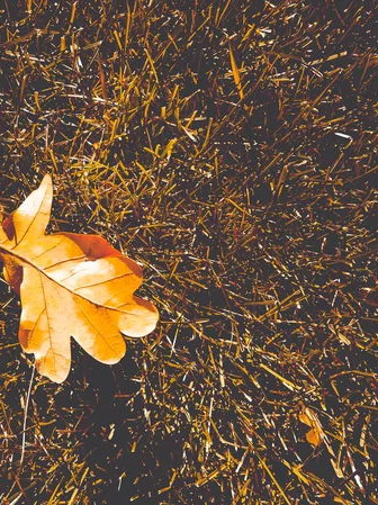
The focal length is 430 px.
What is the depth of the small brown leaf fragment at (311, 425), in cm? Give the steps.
Edge pixels: (302, 405), (316, 446)
Actual size ≈ 2.7 cm
Size in the image = sqrt((316 - 302)^2 + (446 - 405)^2) = 43 px
Distance = focal length * actual size / size in the image = 430 * 2.7 / 43 = 27.0 cm
